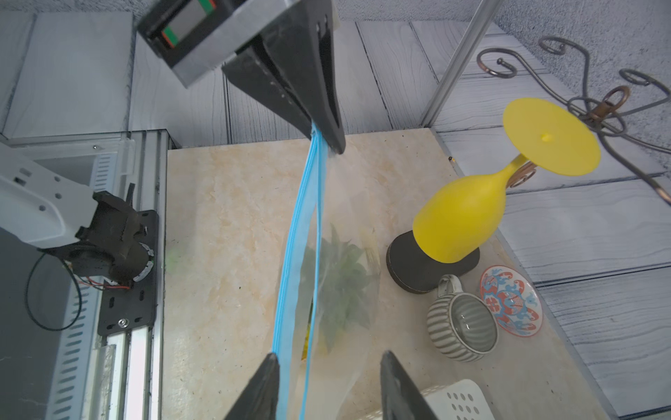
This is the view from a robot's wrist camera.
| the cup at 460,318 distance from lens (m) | 0.378 |
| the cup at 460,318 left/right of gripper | right |
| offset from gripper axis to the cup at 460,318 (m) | 0.205 to the right, 0.214 down |
